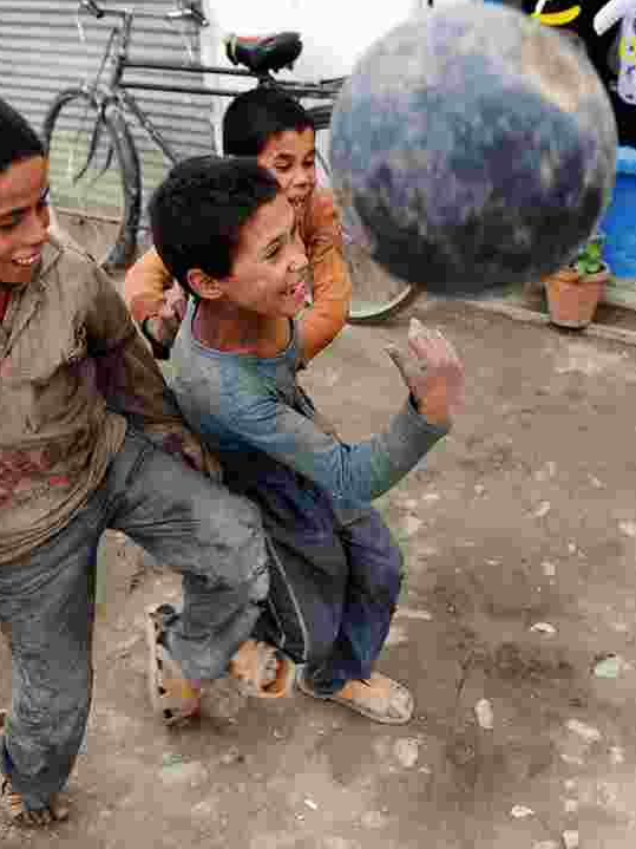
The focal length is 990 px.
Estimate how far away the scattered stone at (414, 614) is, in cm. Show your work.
Edges: (395, 613), (432, 616)
Real size ~ 11.9 cm
Size in the image = sqrt((432 - 395)**2 + (616 - 613)**2) = 37 px
Distance from the camera = focal length * real size / size in the image = 990 * 11.9 / 37 = 318.4 cm
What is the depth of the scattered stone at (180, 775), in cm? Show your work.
Edges: (158, 774), (207, 772)
Real size ~ 13.6 cm
Size in the image = sqrt((207 - 158)**2 + (774 - 772)**2) = 49 px
Distance from the camera = focal length * real size / size in the image = 990 * 13.6 / 49 = 274.8 cm
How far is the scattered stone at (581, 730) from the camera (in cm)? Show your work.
Edges: (565, 722), (601, 738)
Real size ~ 10.8 cm
Size in the image = sqrt((601 - 565)**2 + (738 - 722)**2) = 39 px
Distance from the camera = focal length * real size / size in the image = 990 * 10.8 / 39 = 274.2 cm
